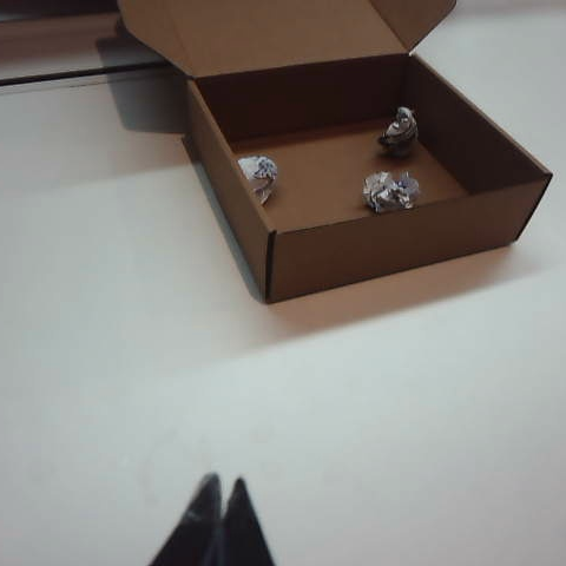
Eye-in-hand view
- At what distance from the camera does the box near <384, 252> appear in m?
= 0.355
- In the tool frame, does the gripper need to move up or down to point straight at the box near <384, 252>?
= down
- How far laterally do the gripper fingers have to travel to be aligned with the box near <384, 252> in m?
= right by 0.078
